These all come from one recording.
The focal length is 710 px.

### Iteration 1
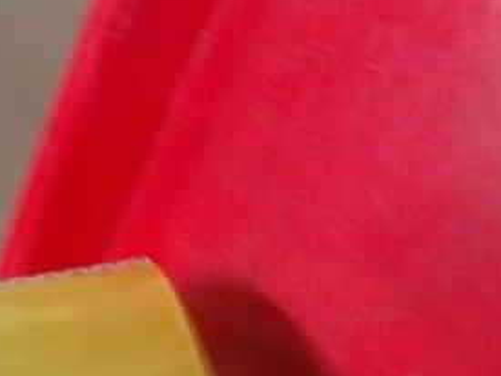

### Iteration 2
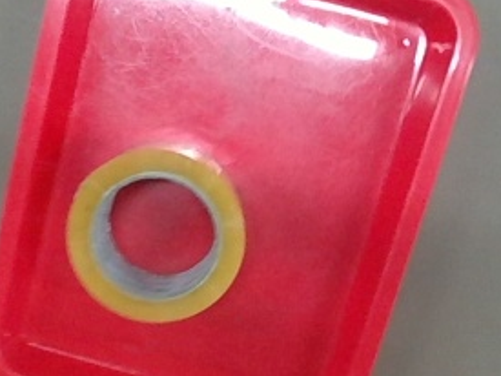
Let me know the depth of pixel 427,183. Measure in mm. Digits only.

462

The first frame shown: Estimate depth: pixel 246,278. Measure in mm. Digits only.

210

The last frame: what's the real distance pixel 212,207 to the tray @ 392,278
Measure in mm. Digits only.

130

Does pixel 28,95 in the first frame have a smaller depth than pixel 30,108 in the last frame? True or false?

true

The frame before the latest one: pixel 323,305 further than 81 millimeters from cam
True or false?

true

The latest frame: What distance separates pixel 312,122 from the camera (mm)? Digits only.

478

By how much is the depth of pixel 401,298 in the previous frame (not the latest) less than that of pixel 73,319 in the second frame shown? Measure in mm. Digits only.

322

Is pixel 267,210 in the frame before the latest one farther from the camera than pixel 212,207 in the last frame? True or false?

false

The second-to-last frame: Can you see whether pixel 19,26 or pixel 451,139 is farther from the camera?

pixel 19,26

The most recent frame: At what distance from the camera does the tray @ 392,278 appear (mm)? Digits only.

474

